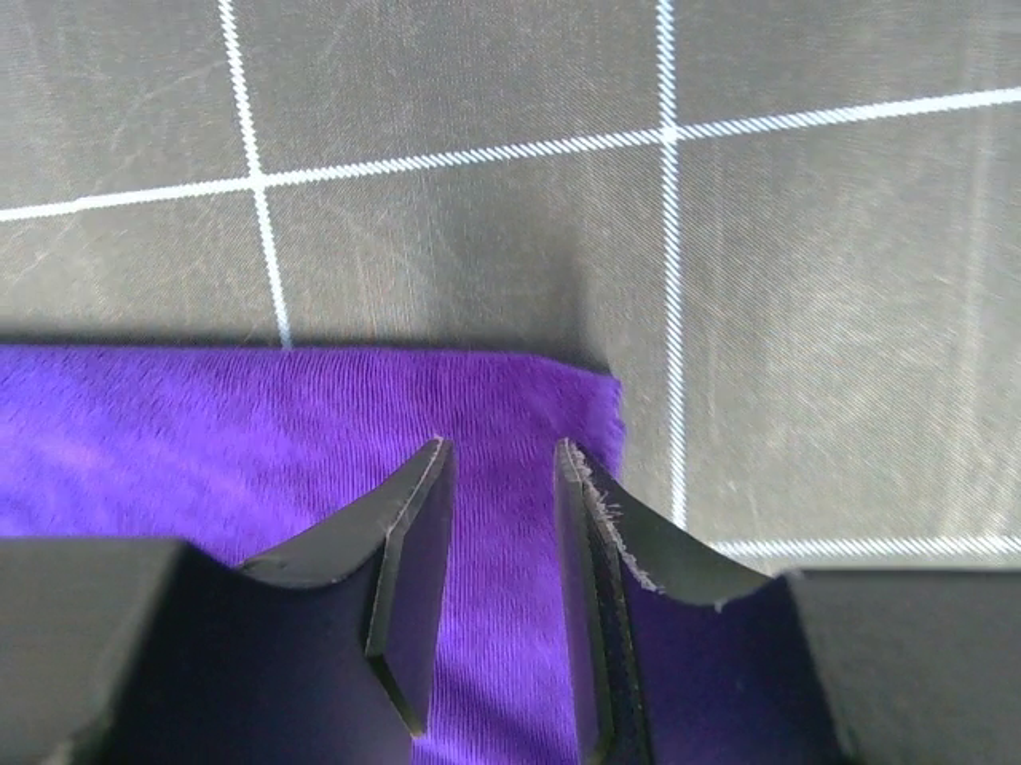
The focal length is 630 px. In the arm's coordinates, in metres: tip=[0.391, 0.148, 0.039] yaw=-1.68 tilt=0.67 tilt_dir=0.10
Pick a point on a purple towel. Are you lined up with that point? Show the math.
Purple towel: pixel (225, 450)
Going straight down, the gripper lands at: (512, 437)
Error right in the picture ≈ -0.081 m
Error up in the picture ≈ -0.008 m
Picture right, in the arm's axes = (cos(yaw), sin(yaw)) = (cos(-1.68), sin(-1.68)) = (-0.109, -0.994)
Picture up, in the arm's axes = (-sin(yaw), cos(yaw)) = (0.994, -0.109)
Move = error right · picture right + error up · picture up = -0.081 · (-0.109, -0.994) + (-0.008) · (0.994, -0.109) = (0.001, 0.081) m
New position = tip + move = (0.391, 0.148) + (0.001, 0.081) = (0.392, 0.229) m
Length of the move = √(0.001² + 0.081²) = 0.081 m
Lined up (within 0.02 m)? 0.081 ≥ 0.02, so no
